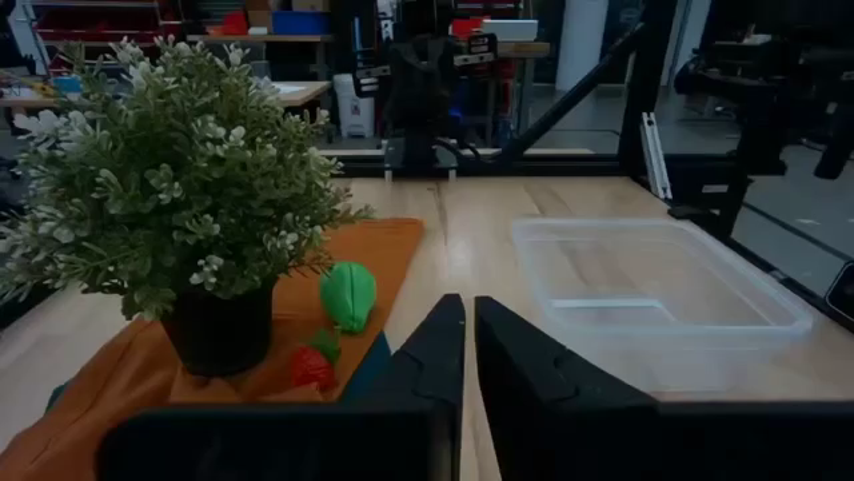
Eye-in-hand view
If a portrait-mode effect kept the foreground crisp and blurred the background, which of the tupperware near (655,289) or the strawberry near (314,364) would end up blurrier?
The tupperware

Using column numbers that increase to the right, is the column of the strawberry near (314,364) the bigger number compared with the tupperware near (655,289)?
No

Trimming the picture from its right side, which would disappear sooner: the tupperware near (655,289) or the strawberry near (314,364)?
The tupperware

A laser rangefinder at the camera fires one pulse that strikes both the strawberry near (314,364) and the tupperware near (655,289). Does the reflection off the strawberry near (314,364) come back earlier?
Yes

